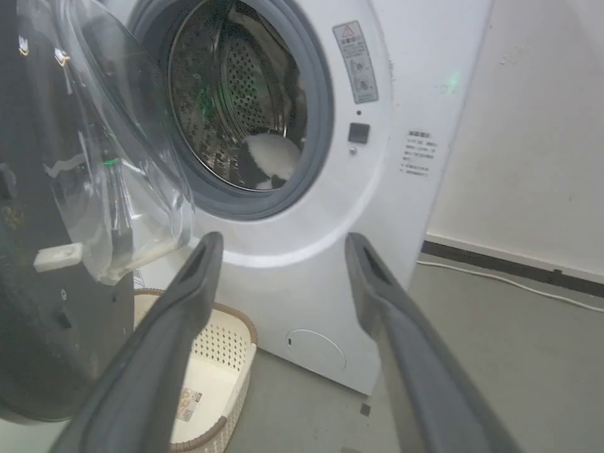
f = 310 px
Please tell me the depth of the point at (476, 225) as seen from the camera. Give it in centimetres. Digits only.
87.9
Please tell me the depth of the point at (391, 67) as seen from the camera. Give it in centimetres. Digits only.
30.1
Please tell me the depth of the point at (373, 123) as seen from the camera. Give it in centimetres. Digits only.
34.8
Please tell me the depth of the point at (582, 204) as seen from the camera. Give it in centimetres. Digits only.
75.8
